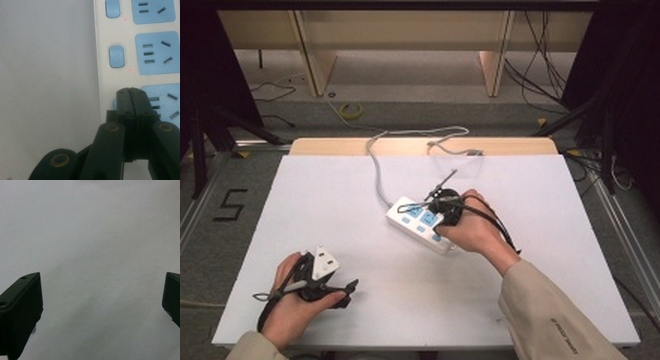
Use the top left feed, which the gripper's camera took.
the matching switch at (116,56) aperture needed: 0.4 inches
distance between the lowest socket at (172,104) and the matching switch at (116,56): 2.2 inches
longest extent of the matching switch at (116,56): 0.7 inches
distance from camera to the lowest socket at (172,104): 4.9 inches
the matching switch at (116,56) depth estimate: 5.2 inches
